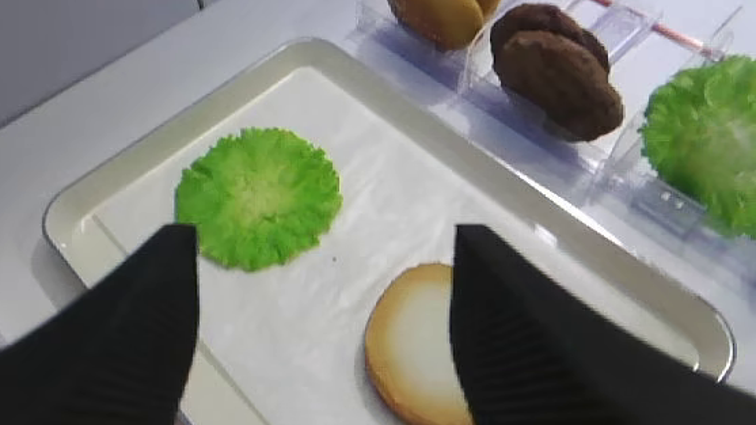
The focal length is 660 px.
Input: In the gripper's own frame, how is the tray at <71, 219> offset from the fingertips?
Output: Left 6.7 inches, down 6.4 inches, forward 11.9 inches
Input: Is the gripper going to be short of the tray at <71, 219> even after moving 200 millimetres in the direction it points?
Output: Yes
